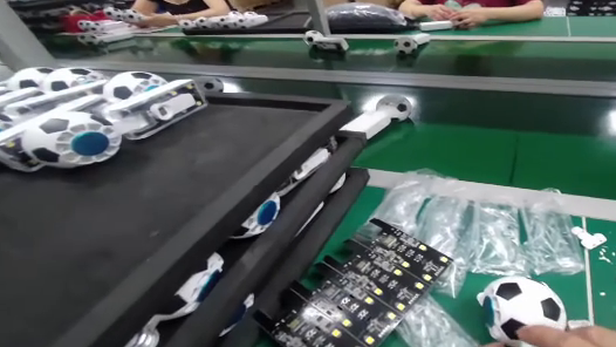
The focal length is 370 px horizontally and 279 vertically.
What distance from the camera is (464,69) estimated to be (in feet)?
4.796

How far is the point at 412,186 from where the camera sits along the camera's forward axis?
452 millimetres

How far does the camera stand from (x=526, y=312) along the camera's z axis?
0.260m

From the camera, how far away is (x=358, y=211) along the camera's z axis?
1.557 feet

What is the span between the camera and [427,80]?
1.338 metres

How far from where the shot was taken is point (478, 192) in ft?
1.392

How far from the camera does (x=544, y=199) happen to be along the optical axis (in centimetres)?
38.8

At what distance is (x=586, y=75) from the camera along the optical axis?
4.318ft

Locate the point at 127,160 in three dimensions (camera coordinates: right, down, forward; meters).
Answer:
(-0.160, -0.021, 0.403)

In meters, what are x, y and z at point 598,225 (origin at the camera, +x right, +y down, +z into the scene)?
(0.314, 0.081, 0.354)

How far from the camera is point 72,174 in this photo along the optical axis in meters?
0.402
